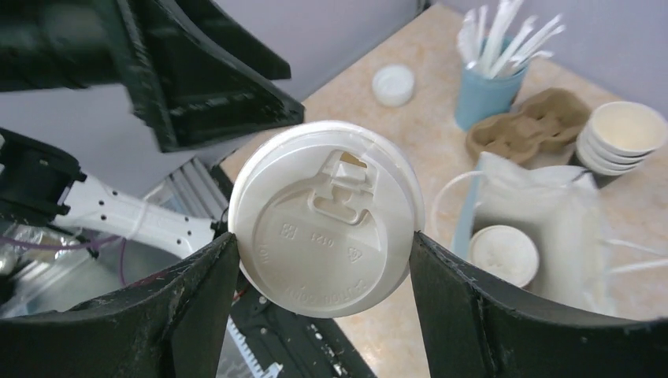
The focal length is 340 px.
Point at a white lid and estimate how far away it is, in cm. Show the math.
Location: (325, 214)
Opposite edges: (293, 310), (356, 126)
Size in the image = sqrt((356 - 293)^2 + (310 - 126)^2) = 194 px
True size ≈ 8.4 cm
Depth = focal length * true size / size in the image = 340 * 8.4 / 194 = 14.7 cm
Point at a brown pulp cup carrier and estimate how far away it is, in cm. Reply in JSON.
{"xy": [513, 135], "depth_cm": 62.0}
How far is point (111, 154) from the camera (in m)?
0.679
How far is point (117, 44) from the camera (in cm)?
16.3
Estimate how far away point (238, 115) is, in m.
0.202
